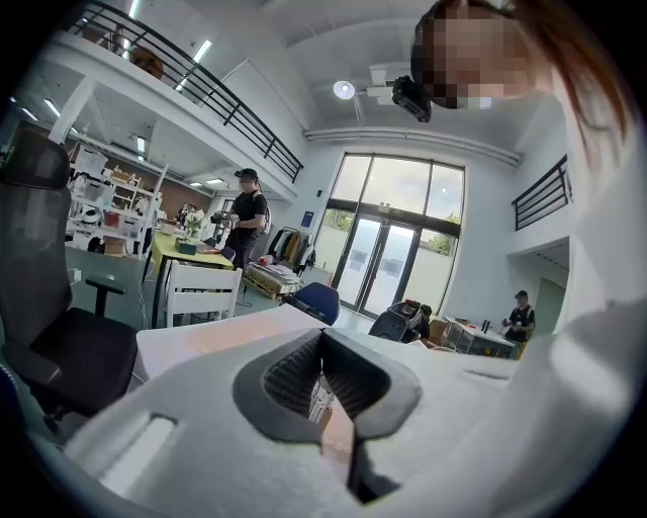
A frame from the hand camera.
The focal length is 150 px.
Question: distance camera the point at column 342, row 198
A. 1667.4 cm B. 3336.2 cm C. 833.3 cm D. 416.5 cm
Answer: D. 416.5 cm

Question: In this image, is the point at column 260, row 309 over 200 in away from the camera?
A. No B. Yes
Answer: A. No

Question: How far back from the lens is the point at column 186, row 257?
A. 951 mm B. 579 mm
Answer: A. 951 mm

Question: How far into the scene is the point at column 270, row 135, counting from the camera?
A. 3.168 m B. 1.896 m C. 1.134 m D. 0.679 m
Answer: A. 3.168 m

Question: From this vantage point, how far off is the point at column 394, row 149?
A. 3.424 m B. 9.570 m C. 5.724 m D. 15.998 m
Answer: A. 3.424 m

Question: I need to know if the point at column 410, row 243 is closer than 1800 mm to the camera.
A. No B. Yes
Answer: A. No

